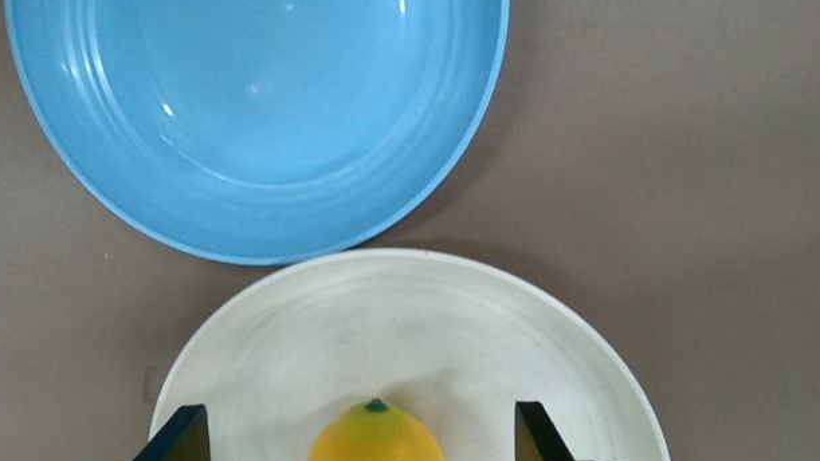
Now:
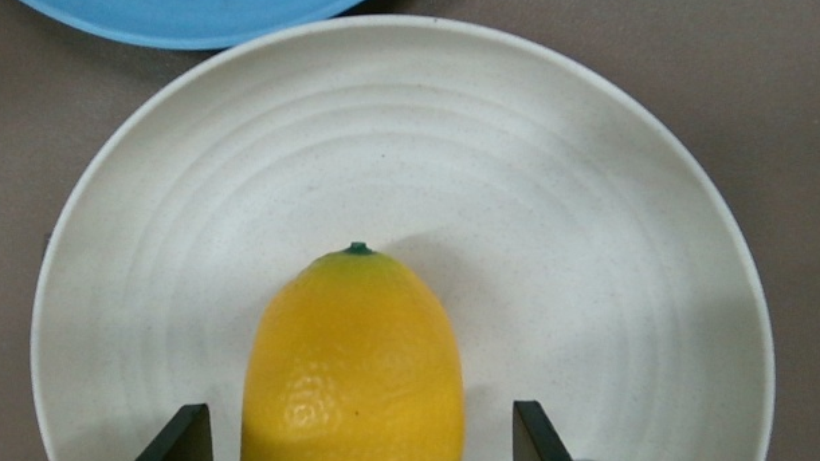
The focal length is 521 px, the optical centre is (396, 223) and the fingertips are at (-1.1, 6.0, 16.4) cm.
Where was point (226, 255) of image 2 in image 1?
[280, 386]
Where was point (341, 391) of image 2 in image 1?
out of view
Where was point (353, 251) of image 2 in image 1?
[373, 408]
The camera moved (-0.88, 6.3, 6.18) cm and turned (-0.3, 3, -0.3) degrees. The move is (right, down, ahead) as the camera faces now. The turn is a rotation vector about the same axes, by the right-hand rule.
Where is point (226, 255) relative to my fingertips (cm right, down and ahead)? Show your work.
In image 1: (280, 386)
Lens distortion: small
With the camera's turn undone = (280, 386) rotated by (0.3, -3, 0.3) degrees = (250, 384)
Shift in y = 384 - 255 = 129 px
Pixels from centre = 384 - 223 = 161 px
Depth = (focal length × move down - pixels from centre × move ahead) / shift = (521 × 6.3 - 161 × 6.18) / 129 = (3282.3 - 994.98) / 129 = 2287.32 / 129 = 17.7 cm
Right of the camera = (x - centre x) × depth / focal length = (226 - 396) × 17.7 / 521 = -5.8 cm
Down from the camera = (y - centre y) × depth / focal length = (255 - 223) × 17.7 / 521 = 1.1 cm
Offset = (right, down, depth) - fingertips = (-5.8, 1.1, 17.7) - (-1.1, 6.0, 16.4) = (-4.7, -4.9, 1.3) cm
Between the fingers? no
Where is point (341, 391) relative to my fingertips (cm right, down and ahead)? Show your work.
In image 1: out of view, so can't triangulate
Depth ≈ 12.1 cm
Right of the camera = (x - centre x) × depth / focal length = (341 - 396) × 12.1 / 521 = -1.3 cm
Down from the camera = (y - centre y) × depth / focal length = (391 - 223) × 12.1 / 521 = 3.9 cm
Offset = (right, down, depth) - fingertips = (-1.3, 3.9, 12.1) - (-1.1, 6.0, 16.4) = (-0.2, -2.1, -4.3) cm
Between the fingers? no
